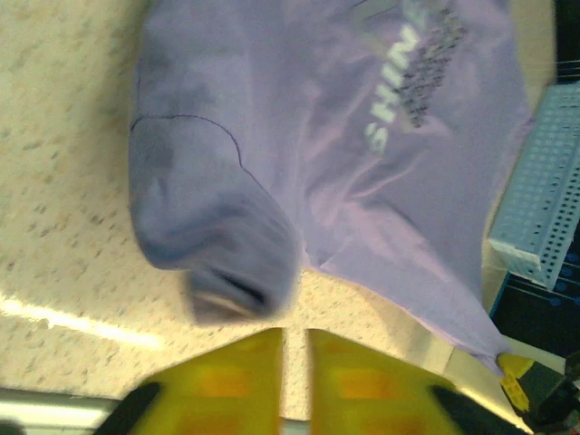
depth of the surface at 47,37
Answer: 5.7 in
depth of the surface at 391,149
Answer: 13.4 in
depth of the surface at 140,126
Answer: 6.5 in
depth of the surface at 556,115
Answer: 24.7 in
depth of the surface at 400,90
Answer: 12.9 in
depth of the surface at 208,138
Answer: 6.9 in
